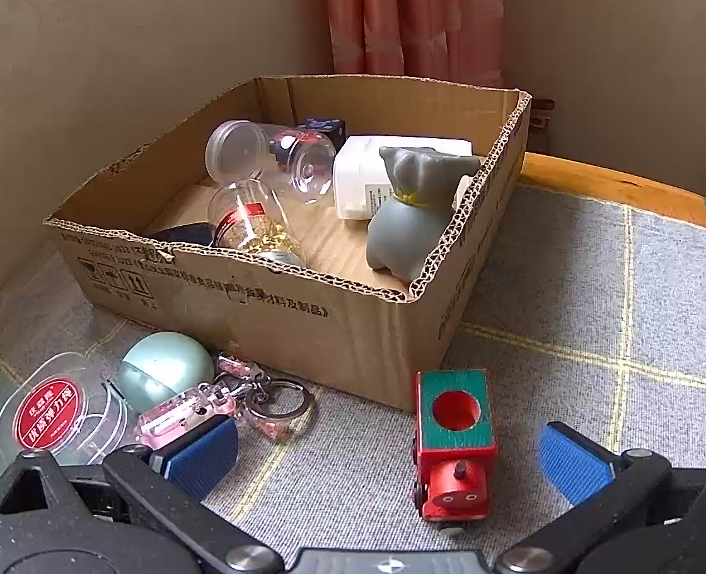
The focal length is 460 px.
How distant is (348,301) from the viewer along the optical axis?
0.576 ft

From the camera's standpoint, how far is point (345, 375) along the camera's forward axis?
21.4 centimetres

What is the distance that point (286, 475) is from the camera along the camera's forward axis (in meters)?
0.203

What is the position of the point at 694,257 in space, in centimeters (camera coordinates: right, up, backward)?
(24.3, 2.5, -27.1)

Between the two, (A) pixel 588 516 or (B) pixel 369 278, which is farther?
(B) pixel 369 278

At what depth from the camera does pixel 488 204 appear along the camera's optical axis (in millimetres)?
246

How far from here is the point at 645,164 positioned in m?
1.155

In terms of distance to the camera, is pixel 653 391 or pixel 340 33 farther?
pixel 340 33

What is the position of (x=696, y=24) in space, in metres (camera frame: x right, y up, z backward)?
(0.856, 0.698, -0.820)

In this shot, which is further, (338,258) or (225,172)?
(225,172)

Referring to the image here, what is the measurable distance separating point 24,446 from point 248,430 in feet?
0.394

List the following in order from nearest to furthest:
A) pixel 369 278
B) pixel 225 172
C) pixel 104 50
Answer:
1. pixel 369 278
2. pixel 225 172
3. pixel 104 50

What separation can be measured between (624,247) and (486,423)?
207 millimetres

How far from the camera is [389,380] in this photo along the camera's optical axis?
200mm

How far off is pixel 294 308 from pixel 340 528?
9.6 centimetres

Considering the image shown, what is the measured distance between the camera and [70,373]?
0.215 metres

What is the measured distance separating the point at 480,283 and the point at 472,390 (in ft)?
0.402

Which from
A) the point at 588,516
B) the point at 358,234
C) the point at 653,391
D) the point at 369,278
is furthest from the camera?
the point at 358,234

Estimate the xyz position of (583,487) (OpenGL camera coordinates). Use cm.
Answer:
(5.5, -4.8, -9.7)

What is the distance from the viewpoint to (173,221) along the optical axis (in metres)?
0.342

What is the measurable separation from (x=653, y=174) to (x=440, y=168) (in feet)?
4.241

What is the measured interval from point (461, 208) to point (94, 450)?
0.672 ft

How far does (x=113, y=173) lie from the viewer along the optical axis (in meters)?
0.305
